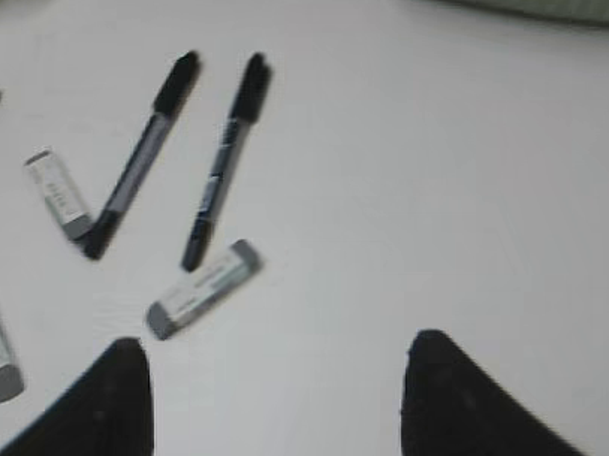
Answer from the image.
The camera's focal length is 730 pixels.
> what length is the eraser
[a] 28 mm
[b] 61 mm
[b] 61 mm
> how wide would u say the eraser is
[a] 29 mm
[b] 66 mm
[c] 44 mm
[d] 19 mm
[d] 19 mm
